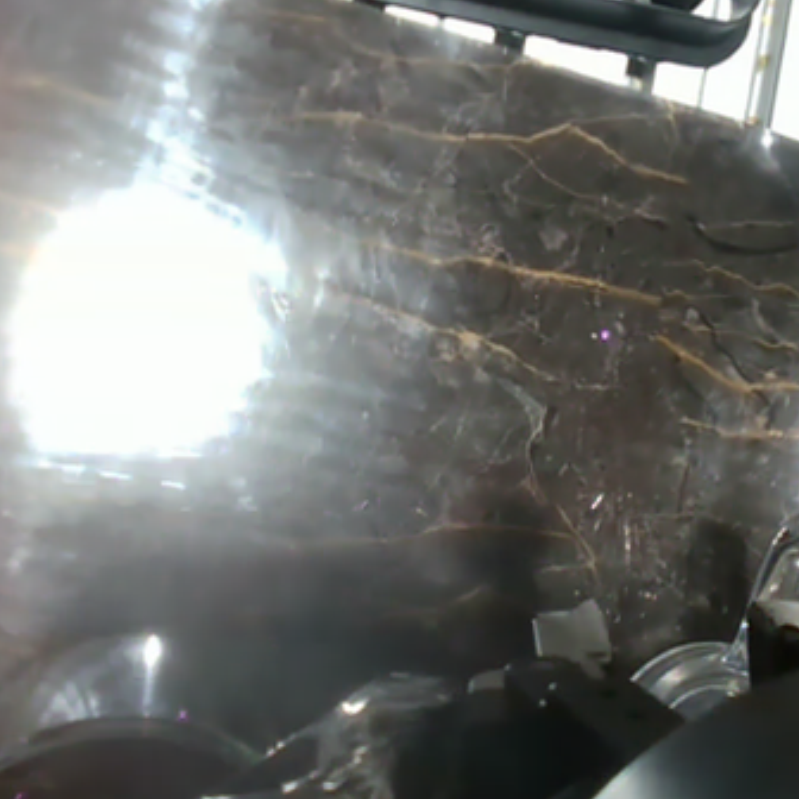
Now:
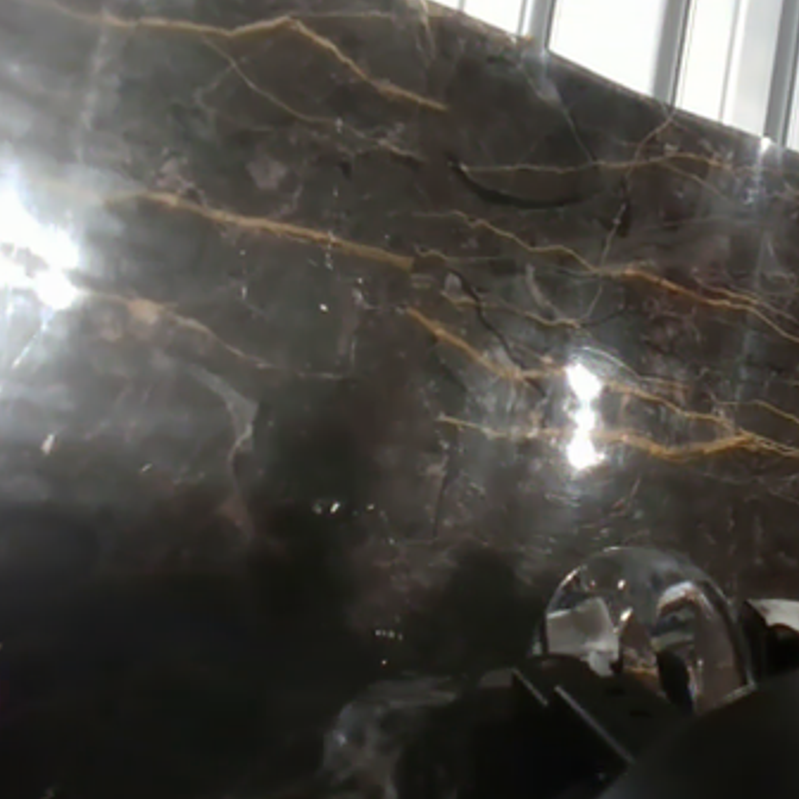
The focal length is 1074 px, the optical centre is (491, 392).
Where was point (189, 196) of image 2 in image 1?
[500, 257]
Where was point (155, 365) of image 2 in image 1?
[477, 378]
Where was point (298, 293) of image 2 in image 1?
[575, 325]
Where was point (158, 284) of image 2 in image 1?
[478, 321]
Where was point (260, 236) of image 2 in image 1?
[548, 284]
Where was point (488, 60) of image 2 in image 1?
[720, 143]
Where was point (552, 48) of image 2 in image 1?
[774, 128]
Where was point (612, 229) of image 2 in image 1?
out of view
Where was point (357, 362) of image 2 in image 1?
[619, 377]
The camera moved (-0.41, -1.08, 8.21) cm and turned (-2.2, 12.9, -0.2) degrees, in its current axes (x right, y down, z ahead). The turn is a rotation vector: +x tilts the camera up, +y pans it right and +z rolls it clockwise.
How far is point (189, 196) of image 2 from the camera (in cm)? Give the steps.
Same point in image 1: (500, 257)
Lens distortion: small
Corrected for the turn = (500, 257) rotated by (2.2, -12.9, 0.2) degrees = (254, 211)
Parallax in x = 254 - 189 = 65 px
Pixels from centre = 254 - 491 = -237 px
Depth = (focal length * move right - pixels from centre * move ahead) / parallax = (1074 * (-0.41) - (-237) * 8.21) / 65 = (-440.34 - (-1945.77)) / 65 = 1505.43 / 65 = 23.2 cm
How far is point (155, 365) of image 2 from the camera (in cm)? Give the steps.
Same point in image 1: (477, 378)
Lens distortion: small
Corrected for the turn = (477, 378) rotated by (2.2, -12.9, 0.2) degrees = (230, 335)
Parallax in x = 230 - 155 = 75 px
Pixels from centre = 230 - 491 = -261 px
Depth = (focal length * move right - pixels from centre * move ahead) / parallax = (1074 * (-0.41) - (-261) * 8.21) / 75 = (-440.34 - (-2142.81)) / 75 = 1702.47 / 75 = 22.7 cm
